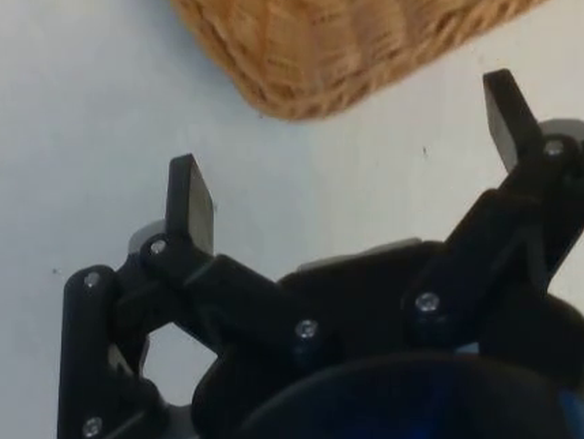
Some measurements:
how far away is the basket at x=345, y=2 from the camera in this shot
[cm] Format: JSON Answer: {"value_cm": 41.2}
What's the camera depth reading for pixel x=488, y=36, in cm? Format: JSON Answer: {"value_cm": 44.4}
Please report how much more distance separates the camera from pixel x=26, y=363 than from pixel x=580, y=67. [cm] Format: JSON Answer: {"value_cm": 10.5}
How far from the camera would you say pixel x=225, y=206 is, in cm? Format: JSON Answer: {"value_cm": 49.6}
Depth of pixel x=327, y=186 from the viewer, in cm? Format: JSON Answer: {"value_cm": 49.0}
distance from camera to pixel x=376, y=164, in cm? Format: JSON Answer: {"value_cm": 48.3}
